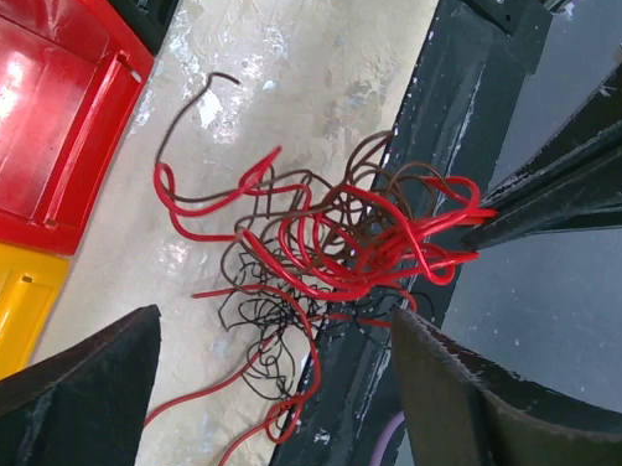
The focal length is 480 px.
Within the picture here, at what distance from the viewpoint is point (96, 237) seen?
289 mm

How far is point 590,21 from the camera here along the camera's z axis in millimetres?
498

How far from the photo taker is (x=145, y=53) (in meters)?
0.262

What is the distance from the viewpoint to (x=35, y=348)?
27.6cm

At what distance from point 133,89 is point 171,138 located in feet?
0.160

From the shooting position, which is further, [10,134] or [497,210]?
[10,134]

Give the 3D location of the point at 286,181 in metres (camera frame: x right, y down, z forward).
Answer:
(-0.018, -0.037, 0.349)

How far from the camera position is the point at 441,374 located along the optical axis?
9.7 cm

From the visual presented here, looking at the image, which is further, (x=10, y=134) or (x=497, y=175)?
(x=497, y=175)

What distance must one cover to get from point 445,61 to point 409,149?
8.5cm

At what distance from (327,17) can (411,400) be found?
312 millimetres

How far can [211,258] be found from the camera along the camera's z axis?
0.324 metres

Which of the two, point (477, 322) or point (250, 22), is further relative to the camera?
point (477, 322)

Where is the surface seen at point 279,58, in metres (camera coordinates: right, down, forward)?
(-0.023, -0.123, 0.342)

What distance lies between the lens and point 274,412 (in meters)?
0.352

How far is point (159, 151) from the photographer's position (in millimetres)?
305

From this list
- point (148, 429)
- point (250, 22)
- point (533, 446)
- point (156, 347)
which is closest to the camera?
point (533, 446)

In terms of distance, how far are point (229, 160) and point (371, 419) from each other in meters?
0.232

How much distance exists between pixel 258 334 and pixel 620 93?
262 millimetres

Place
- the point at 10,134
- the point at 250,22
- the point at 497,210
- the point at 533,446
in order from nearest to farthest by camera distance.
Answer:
the point at 533,446 → the point at 497,210 → the point at 10,134 → the point at 250,22

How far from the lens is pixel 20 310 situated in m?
0.234

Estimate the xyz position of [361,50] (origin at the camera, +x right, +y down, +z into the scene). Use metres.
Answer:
(0.039, -0.141, 0.374)

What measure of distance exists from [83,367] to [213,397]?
251 millimetres
